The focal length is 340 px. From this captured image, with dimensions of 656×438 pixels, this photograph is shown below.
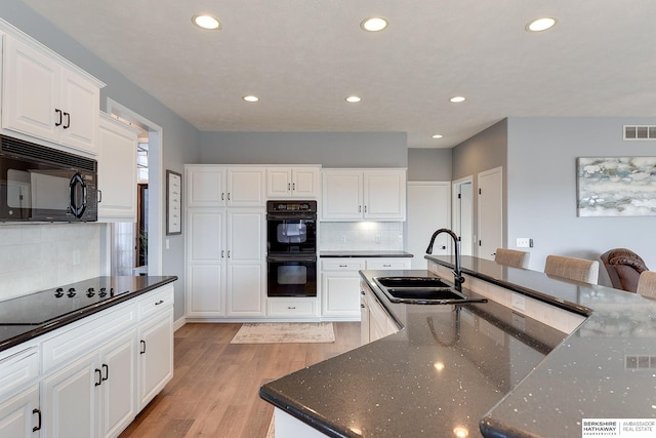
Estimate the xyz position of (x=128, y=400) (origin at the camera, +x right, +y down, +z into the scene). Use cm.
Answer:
(-120, 110, 208)

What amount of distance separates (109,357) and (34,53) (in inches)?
63.5

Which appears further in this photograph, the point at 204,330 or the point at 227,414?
the point at 204,330

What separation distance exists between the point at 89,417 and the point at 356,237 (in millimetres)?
3751

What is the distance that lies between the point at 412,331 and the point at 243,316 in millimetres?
3553

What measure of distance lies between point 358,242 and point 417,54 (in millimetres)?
2863

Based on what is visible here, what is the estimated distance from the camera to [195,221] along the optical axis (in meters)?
4.48

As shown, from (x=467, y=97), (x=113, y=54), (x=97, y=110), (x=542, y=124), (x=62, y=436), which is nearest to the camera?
(x=62, y=436)

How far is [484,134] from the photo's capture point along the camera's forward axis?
5023 mm

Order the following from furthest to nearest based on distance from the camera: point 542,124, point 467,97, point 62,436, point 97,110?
point 542,124 > point 467,97 > point 97,110 > point 62,436

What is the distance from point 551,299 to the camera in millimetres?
1416

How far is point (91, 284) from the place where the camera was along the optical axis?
237 centimetres

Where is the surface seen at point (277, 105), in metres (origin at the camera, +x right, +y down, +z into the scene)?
(-0.57, -1.28, 3.88)

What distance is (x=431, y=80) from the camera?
320 cm

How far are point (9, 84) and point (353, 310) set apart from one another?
3.88 metres

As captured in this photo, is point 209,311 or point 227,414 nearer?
point 227,414

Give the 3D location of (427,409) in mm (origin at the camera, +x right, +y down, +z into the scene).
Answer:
(221, 422, 764)

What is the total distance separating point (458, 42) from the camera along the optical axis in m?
2.51

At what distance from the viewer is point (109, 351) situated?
74.0 inches

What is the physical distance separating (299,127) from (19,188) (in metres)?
3.55

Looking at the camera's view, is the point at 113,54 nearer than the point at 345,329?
Yes

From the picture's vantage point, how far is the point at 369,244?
199 inches

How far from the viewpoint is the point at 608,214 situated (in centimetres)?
430
